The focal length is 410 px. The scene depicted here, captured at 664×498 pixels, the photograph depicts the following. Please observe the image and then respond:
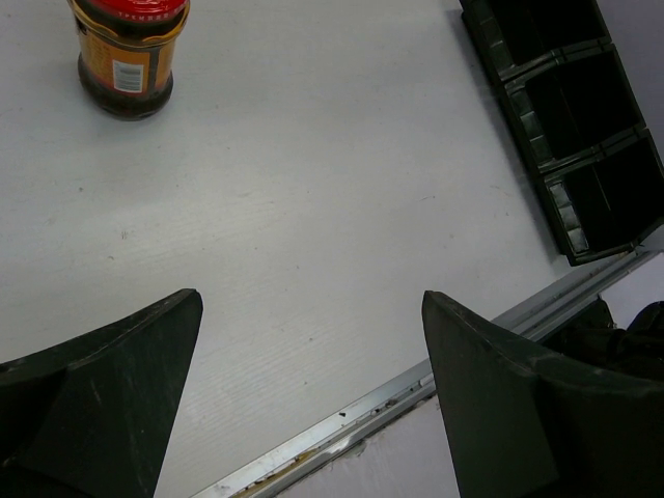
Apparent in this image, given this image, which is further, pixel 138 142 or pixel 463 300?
pixel 463 300

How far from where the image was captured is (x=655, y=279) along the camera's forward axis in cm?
62.3

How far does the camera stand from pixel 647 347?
0.398 meters

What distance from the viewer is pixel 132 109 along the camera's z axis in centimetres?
30.7

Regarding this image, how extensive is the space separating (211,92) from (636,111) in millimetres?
539

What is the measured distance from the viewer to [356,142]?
0.418 meters

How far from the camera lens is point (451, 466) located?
40.2 centimetres

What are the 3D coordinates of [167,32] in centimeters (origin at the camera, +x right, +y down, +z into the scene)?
(-9.2, -13.0, 23.7)

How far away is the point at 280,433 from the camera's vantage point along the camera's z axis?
338 millimetres

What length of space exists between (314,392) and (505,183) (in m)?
0.351

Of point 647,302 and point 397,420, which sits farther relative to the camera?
point 647,302

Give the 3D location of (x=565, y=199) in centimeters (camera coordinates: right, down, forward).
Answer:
(29.4, -6.5, 49.2)

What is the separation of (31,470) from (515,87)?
555 millimetres

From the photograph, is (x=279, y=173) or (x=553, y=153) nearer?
(x=279, y=173)

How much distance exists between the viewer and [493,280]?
0.473 m

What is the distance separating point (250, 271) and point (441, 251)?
21.4 cm

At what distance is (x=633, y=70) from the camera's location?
594 millimetres
